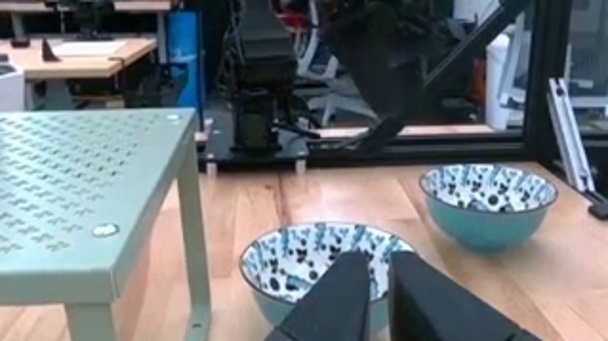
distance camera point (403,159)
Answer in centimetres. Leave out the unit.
78.2
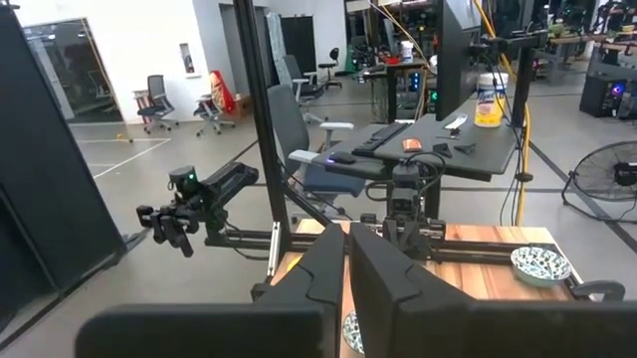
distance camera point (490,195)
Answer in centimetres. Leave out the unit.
276.2
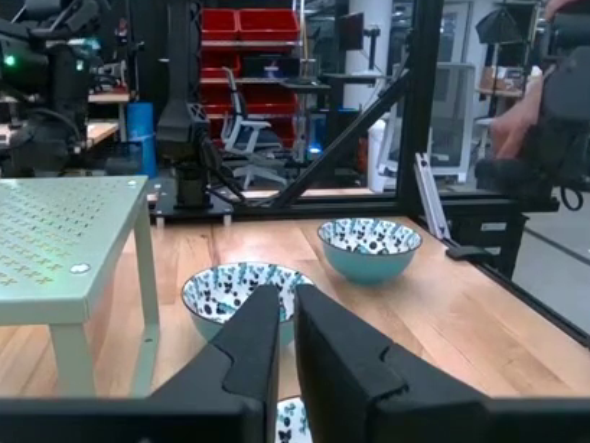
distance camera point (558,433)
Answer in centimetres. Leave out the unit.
3.6
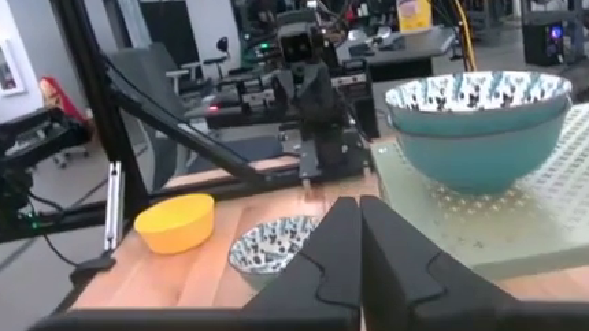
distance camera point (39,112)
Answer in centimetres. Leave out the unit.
93.4
